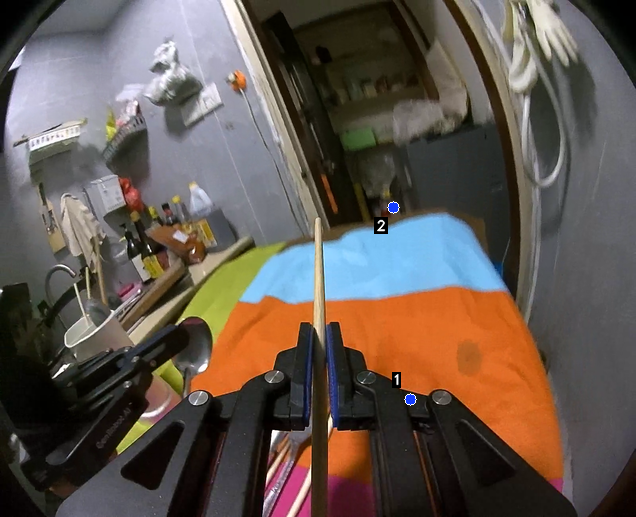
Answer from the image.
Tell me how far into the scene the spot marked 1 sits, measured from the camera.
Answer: Roughly 6.8 centimetres
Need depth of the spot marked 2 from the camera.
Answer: Roughly 162.9 centimetres
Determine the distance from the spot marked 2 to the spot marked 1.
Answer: Roughly 170.4 centimetres
